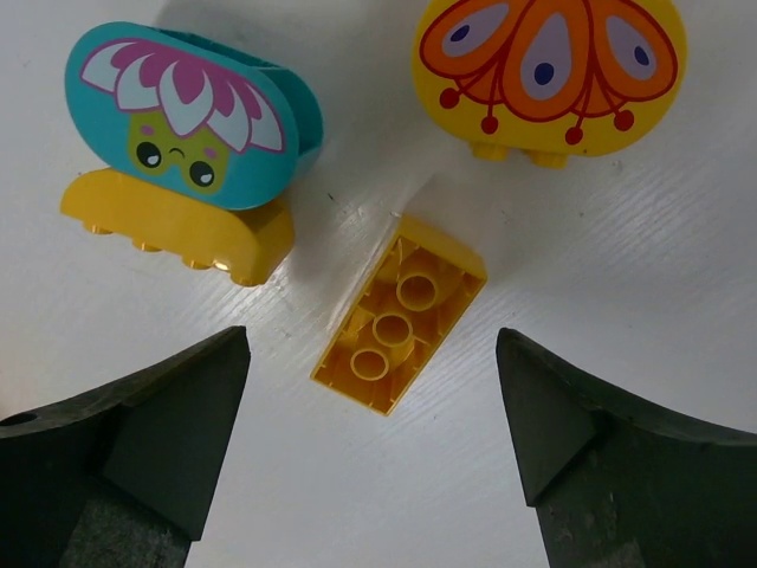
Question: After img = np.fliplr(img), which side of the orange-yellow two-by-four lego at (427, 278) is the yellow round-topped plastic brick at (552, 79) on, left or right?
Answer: left

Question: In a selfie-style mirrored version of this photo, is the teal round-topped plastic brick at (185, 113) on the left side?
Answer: no

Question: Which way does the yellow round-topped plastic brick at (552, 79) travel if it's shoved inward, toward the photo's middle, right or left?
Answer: left

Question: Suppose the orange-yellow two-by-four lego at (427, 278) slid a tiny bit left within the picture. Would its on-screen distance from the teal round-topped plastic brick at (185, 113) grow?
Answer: no

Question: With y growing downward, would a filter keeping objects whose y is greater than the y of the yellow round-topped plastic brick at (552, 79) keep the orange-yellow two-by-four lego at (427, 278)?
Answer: yes

